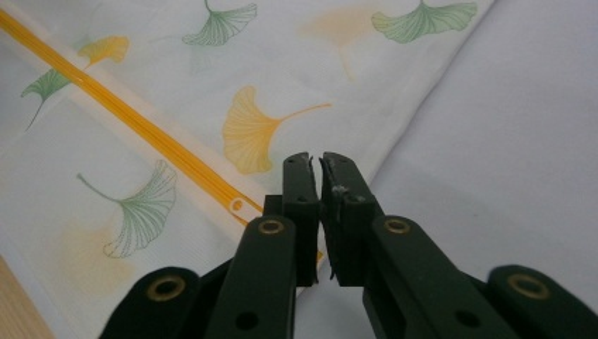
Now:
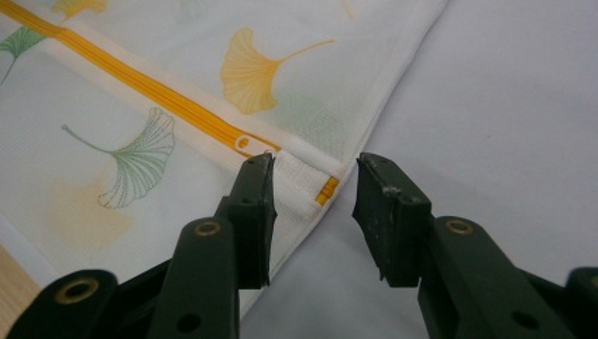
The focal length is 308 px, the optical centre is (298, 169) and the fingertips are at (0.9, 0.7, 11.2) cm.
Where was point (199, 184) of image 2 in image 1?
[195, 241]
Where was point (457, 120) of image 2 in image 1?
[446, 196]
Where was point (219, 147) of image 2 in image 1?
[215, 206]
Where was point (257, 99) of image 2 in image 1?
[254, 159]
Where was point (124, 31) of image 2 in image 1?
[140, 81]
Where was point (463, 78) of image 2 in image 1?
[455, 151]
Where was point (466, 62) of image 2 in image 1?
[460, 134]
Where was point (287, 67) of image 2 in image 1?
[285, 127]
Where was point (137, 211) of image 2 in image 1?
[138, 261]
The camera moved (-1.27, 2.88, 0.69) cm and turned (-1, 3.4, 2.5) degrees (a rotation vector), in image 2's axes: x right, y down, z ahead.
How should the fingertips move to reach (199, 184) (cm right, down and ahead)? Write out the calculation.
In image 1: (195, 241)
Lens distortion: small
Corrected for the turn = (195, 241) rotated by (1, -3.4, -2.5) degrees = (178, 242)
Disparity in y = 242 - 184 = 58 px
Pixels from centre = 242 - 169 = 73 px
Depth = (focal length * move down - pixels from centre * move ahead) / disparity = (308 * 2.88 - 73 * 0.69) / 58 = (887.04 - 50.37) / 58 = 836.67 / 58 = 14.4 cm
Right of the camera = (x - centre x) * depth / focal length = (199 - 298) * 14.4 / 308 = -4.6 cm
Down from the camera = (y - centre y) * depth / focal length = (184 - 169) * 14.4 / 308 = 0.7 cm
From the fingertips = (right, down, depth) - fingertips = (-4.6, 0.7, 14.4) - (0.9, 0.7, 11.2) = (-5.5, 0.0, 3.2) cm
Would closing now pinch that exact spot? no
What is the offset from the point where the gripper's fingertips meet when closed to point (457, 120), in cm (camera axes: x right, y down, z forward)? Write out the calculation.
In image 1: (446, 196)
Lens distortion: small
Corrected for the turn = (446, 196) rotated by (1, -3.4, -2.5) degrees = (425, 184)
Disparity in y = 184 - 120 = 64 px
Pixels from centre = 184 - 169 = 15 px
Depth = (focal length * move down - pixels from centre * move ahead) / disparity = (308 * 2.88 - 15 * 0.69) / 64 = (887.04 - 10.35) / 64 = 876.69 / 64 = 13.7 cm
Right of the camera = (x - centre x) * depth / focal length = (457 - 298) * 13.7 / 308 = 7.1 cm
Down from the camera = (y - centre y) * depth / focal length = (120 - 169) * 13.7 / 308 = -2.2 cm
From the fingertips = (right, down, depth) - fingertips = (7.1, -2.2, 13.7) - (0.9, 0.7, 11.2) = (6.2, -2.9, 2.5) cm
Would closing now pinch that exact spot? no
